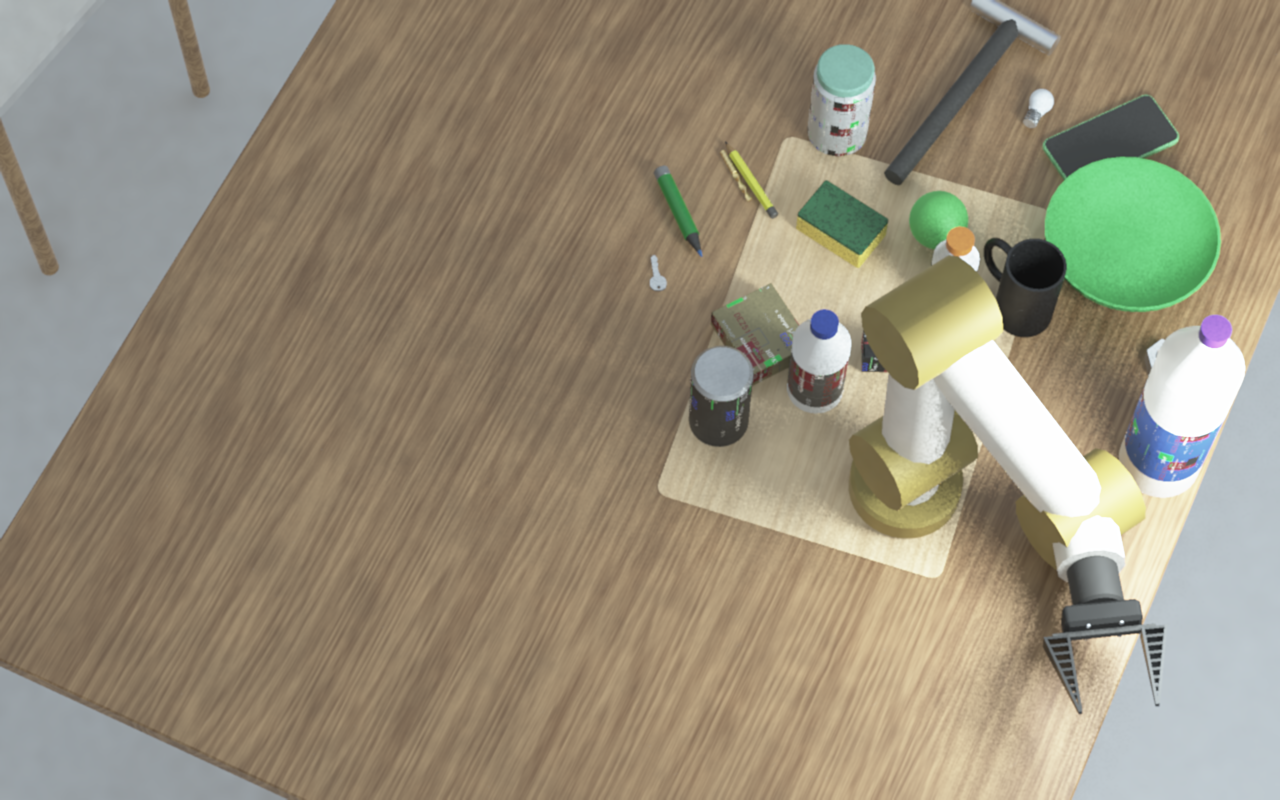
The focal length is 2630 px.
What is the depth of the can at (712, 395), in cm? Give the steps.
Real span ~ 6.4 cm
Endpoints: (690, 394), (750, 397)
Apparent span = sqrt((750 - 690)**2 + (397 - 394)**2) = 60 px
Depth = focal length * real span / apparent span = 2630 * 6.4 / 60 = 280.5 cm
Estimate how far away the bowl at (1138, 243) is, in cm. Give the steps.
Real span ~ 18.7 cm
Endpoints: (1099, 161), (1169, 306)
Apparent span = sqrt((1169 - 1099)**2 + (306 - 161)**2) = 161 px
Depth = focal length * real span / apparent span = 2630 * 18.7 / 161 = 305.5 cm
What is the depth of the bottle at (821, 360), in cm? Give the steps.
Real span ~ 6.1 cm
Endpoints: (791, 356), (847, 365)
Apparent span = sqrt((847 - 791)**2 + (365 - 356)**2) = 57 px
Depth = focal length * real span / apparent span = 2630 * 6.1 / 57 = 281.5 cm
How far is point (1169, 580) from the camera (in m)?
3.784
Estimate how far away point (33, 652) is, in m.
2.771
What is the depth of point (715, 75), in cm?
309.4
